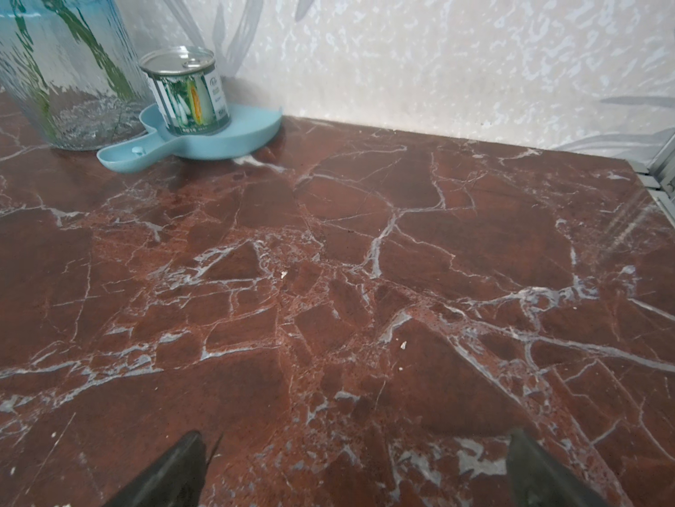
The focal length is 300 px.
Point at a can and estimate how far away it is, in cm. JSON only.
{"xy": [179, 70], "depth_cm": 30.4}
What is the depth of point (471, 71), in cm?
36.3
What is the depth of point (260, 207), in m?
0.281
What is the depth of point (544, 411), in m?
0.180
